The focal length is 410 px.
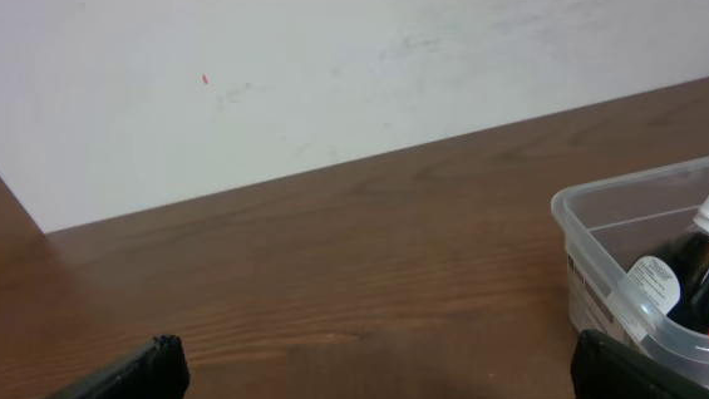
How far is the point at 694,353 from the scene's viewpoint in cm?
15.0

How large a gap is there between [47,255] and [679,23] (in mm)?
932

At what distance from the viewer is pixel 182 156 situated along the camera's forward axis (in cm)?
60.4

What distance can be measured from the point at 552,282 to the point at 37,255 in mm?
681

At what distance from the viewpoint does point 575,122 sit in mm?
548

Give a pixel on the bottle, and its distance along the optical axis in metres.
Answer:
(705, 251), 0.197 metres

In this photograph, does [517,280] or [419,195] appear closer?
[517,280]

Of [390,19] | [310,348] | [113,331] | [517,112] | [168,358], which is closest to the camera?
[168,358]

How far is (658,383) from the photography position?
0.065 m

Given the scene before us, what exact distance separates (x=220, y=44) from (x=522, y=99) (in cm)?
41.7

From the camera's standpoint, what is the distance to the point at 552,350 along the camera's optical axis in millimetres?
268

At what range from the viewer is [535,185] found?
0.444 m

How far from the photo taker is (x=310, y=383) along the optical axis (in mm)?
295

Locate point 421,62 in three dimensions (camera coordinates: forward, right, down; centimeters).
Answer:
(54.4, 8.9, -18.3)

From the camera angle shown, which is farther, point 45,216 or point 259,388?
point 45,216

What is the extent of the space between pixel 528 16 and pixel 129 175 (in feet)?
1.973

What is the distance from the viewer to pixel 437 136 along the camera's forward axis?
59.8 centimetres

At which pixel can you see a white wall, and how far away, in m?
[280,70], 0.546 m

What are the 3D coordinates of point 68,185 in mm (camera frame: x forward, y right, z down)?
(623, -429, -21)
